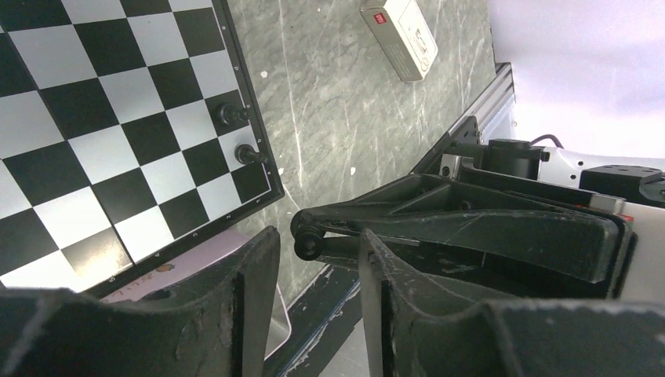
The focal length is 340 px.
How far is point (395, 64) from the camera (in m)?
0.436
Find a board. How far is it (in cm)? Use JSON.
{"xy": [128, 184], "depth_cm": 23.9}
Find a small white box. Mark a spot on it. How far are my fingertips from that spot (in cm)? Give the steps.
Where the fingertips would meet: at (317, 230), depth ≈ 14.9 cm
Small white box: at (394, 17), depth ≈ 37.9 cm
Ahead = object depth − fingertip depth = 37.9 − 14.9 = 23.0 cm
Right of the fingertips ≈ 7.6 cm
Down from the fingertips ≈ -21.2 cm
Straight-line distance = √(ahead² + right² + down²) = √(23.0² + 7.6² + (-21.2)²) = 32.2 cm
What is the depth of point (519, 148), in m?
0.451
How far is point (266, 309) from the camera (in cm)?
11.6
